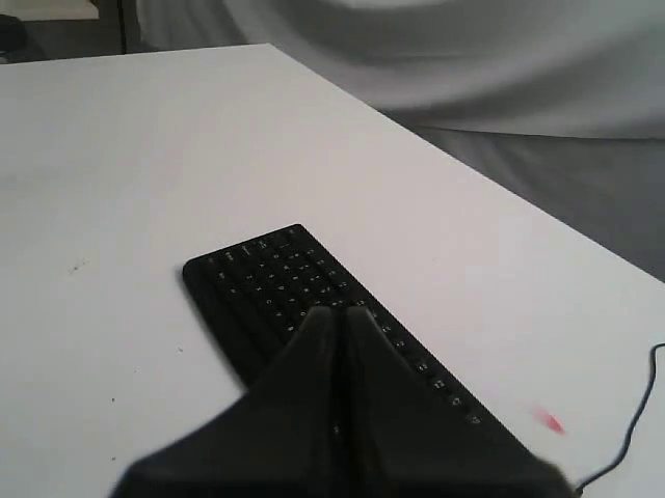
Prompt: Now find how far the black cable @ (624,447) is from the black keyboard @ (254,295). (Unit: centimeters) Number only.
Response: 33.3

